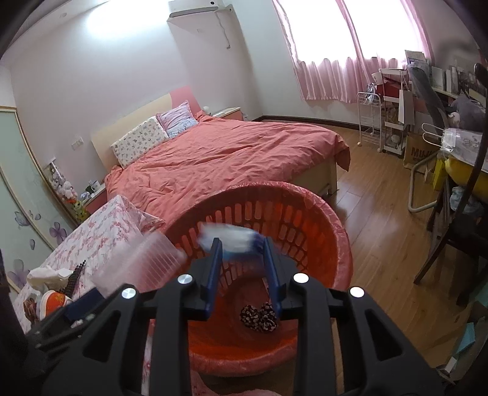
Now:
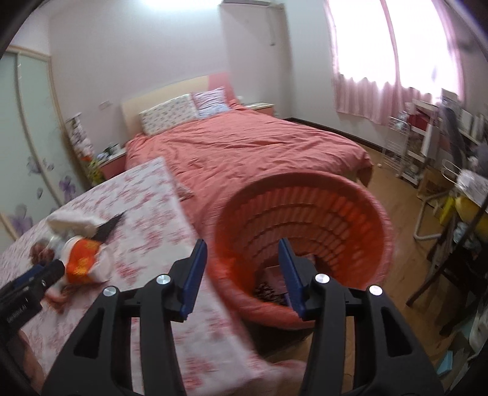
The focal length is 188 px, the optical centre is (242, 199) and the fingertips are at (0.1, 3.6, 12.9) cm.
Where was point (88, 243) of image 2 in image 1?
[57, 296]
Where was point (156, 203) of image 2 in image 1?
[107, 249]
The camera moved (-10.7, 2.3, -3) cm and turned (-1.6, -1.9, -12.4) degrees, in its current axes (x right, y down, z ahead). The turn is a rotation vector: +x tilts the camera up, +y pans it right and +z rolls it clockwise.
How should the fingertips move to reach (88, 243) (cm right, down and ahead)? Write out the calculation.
Same point in image 1: (57, 296)
Lens distortion: too large to triangulate
Depth by eye ≈ 20.8 cm
Right of the camera ≈ -23.5 cm
Down from the camera ≈ 6.8 cm
Offset = (right, down, depth) - fingertips = (-23.5, 6.8, 20.8) - (0.1, 3.6, 12.9) = (-23.6, 3.2, 7.9) cm
Is that point where the fingertips would close? no
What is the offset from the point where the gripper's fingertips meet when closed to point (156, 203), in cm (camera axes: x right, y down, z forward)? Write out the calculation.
Same point in image 1: (107, 249)
Lens distortion: too large to triangulate
Depth by eye ≈ 32.9 cm
Right of the camera ≈ -16.4 cm
Down from the camera ≈ 0.9 cm
Offset = (right, down, depth) - fingertips = (-16.4, 0.9, 32.9) - (0.1, 3.6, 12.9) = (-16.5, -2.7, 20.0) cm
Is that point where the fingertips would close? no
